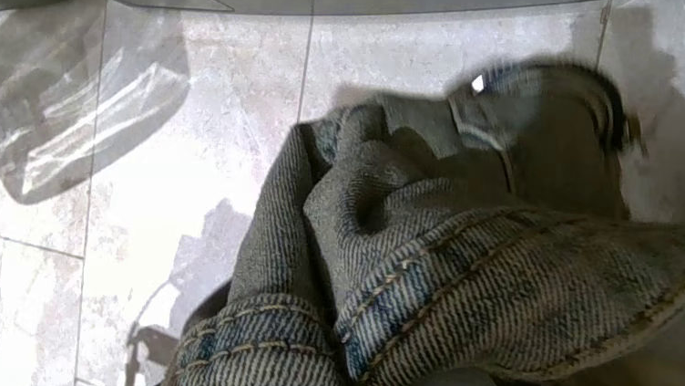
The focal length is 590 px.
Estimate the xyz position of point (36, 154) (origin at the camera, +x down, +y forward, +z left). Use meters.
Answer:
(-0.064, 0.909, 0.497)

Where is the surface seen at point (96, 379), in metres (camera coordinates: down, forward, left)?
(0.296, 0.879, 0.395)

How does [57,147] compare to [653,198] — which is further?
[57,147]

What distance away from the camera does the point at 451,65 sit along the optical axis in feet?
2.323

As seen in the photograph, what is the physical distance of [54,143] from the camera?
2.947 feet

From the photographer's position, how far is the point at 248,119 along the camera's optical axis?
0.792 meters

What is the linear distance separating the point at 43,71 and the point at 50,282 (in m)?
0.339

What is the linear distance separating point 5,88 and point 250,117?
45.8 cm

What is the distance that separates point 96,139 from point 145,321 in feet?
0.949

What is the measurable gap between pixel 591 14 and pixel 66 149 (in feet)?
2.432

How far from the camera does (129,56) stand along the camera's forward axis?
851mm

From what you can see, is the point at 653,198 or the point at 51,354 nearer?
the point at 653,198

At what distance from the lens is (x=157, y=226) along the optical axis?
83.9cm

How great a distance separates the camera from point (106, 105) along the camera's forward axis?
2.839 feet

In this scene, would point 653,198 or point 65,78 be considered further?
point 65,78

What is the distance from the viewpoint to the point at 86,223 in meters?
0.881

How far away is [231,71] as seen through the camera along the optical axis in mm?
799
